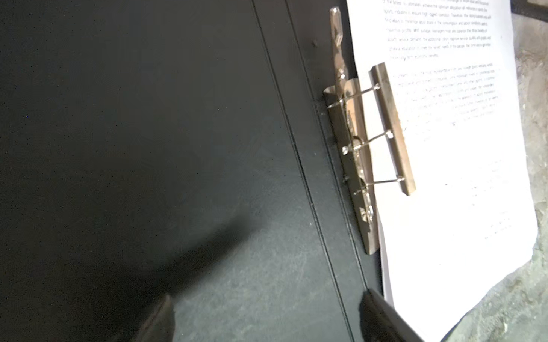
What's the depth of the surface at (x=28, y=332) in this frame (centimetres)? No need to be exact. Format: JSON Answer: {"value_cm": 8}
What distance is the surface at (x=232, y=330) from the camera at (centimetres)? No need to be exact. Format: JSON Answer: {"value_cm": 12}
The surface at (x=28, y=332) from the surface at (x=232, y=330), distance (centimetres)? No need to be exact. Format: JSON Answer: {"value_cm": 8}
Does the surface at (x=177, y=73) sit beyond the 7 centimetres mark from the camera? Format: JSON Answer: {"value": true}
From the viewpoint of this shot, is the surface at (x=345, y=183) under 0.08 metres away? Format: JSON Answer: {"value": false}
